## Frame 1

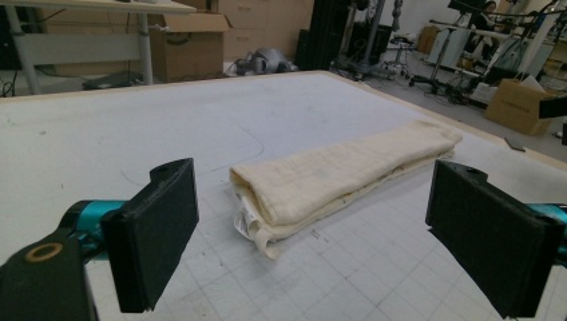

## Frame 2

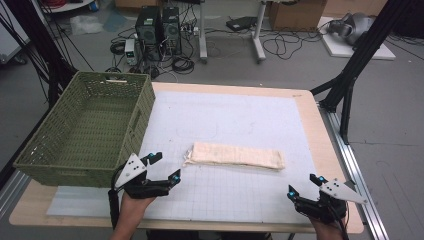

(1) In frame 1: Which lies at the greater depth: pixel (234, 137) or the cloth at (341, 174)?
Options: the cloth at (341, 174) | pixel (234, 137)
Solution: pixel (234, 137)
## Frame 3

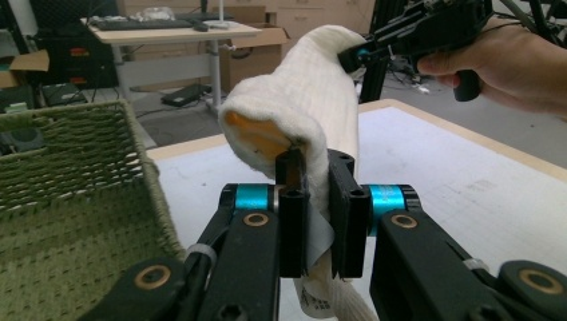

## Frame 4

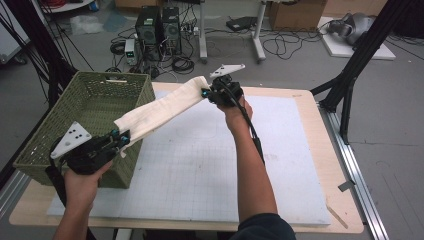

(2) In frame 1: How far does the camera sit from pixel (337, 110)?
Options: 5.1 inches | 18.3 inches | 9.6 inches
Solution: 18.3 inches
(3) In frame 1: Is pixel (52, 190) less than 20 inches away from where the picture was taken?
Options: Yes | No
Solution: Yes
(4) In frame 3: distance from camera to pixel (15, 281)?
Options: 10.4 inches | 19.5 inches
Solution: 10.4 inches
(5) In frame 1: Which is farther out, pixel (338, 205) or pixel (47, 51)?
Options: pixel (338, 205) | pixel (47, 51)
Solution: pixel (47, 51)
